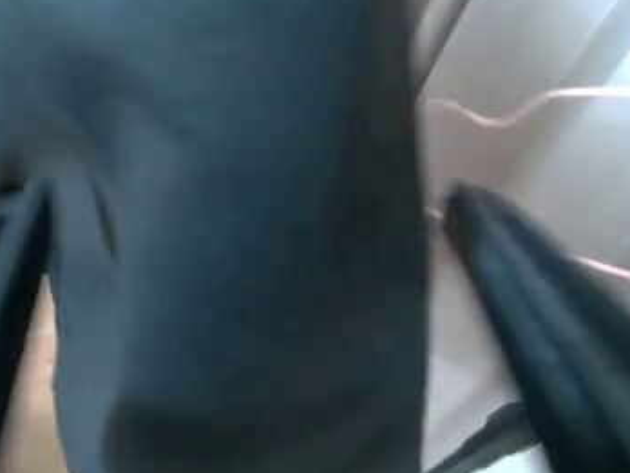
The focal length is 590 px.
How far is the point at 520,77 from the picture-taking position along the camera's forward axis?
74.1cm

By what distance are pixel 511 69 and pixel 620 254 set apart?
241 mm

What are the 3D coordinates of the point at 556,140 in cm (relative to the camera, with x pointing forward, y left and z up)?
(71.5, -26.6, 10.8)

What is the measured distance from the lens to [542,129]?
0.73m

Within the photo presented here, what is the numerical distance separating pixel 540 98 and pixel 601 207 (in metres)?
0.14

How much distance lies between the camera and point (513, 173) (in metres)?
0.79

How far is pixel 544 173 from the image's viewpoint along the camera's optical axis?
74.3cm

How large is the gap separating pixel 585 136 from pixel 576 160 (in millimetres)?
29

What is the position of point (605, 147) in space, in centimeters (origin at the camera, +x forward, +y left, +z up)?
(66.4, -29.4, 9.2)

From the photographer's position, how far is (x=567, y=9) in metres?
0.67

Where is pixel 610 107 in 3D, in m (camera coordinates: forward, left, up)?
(0.644, -0.291, 0.129)

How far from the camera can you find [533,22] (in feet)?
2.29

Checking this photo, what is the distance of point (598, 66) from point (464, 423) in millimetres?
630

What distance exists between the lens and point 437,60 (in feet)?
2.63

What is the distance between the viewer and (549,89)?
71.7cm

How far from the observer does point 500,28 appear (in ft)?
2.38
